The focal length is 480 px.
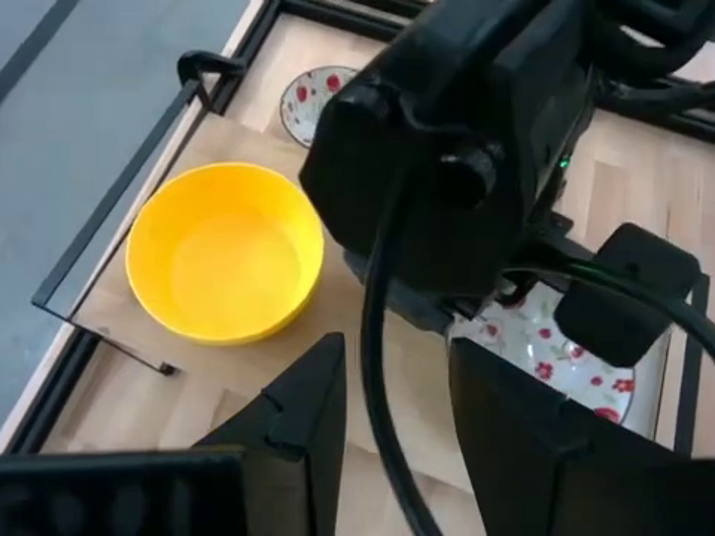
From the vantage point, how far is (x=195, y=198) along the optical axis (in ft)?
1.13

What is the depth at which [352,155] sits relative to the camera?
130mm

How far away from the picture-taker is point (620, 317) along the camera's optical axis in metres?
0.21

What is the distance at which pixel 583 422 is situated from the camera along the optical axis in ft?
0.22

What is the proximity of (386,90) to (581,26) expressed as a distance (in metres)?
0.07

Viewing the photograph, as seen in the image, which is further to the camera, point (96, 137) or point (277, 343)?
point (96, 137)

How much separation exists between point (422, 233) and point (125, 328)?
0.936 ft

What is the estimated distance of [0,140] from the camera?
1.44 metres

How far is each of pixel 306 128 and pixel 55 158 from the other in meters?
1.22

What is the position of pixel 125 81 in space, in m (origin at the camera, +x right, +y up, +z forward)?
(-0.746, 0.601, 1.551)

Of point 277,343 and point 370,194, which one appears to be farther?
point 277,343

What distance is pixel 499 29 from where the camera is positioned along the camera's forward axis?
0.393 ft

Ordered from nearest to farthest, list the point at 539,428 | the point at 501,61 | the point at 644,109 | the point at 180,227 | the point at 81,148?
the point at 539,428 → the point at 501,61 → the point at 180,227 → the point at 644,109 → the point at 81,148

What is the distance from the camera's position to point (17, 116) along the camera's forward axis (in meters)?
1.47

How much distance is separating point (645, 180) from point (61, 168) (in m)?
1.49

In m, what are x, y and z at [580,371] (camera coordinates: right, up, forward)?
(0.162, -0.075, 0.347)

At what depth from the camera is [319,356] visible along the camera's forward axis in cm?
9.2

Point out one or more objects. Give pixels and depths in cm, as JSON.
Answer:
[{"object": "yellow mini bowl", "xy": [225, 268], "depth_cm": 35.8}]
